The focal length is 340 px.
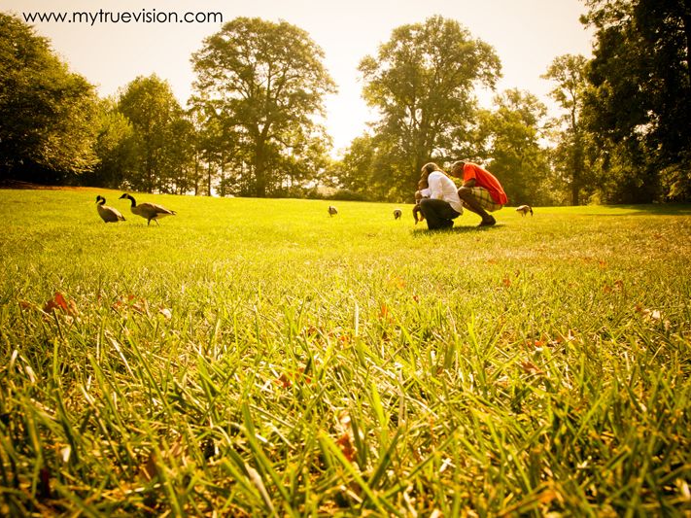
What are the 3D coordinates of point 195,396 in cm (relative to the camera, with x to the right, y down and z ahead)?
(-45, 42, 104)

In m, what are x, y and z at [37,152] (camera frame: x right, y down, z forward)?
(-28.05, -9.75, 31.39)

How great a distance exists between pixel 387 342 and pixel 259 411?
2.49ft

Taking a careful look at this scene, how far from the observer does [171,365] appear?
4.14 ft

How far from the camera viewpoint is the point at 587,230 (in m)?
7.59

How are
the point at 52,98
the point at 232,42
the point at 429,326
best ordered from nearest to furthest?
the point at 429,326 < the point at 52,98 < the point at 232,42

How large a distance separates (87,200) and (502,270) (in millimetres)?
19897

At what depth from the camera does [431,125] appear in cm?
4095

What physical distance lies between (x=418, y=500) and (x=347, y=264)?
3.11m

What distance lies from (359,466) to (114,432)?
0.65m

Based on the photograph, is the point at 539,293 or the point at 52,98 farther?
the point at 52,98

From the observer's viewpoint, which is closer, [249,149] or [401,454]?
[401,454]

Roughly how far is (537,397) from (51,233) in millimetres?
8717

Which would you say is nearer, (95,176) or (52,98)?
(52,98)

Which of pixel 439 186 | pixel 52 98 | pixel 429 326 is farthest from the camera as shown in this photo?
pixel 52 98

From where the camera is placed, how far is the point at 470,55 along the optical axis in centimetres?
3798

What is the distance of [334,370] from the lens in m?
1.22

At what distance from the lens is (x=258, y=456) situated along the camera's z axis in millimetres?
646

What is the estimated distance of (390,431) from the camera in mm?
881

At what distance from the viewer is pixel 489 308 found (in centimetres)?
195

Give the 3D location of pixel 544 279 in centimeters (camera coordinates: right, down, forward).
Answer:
(166, 17, 280)

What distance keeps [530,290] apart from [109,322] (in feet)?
8.34

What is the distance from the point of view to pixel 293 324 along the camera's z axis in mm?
1484
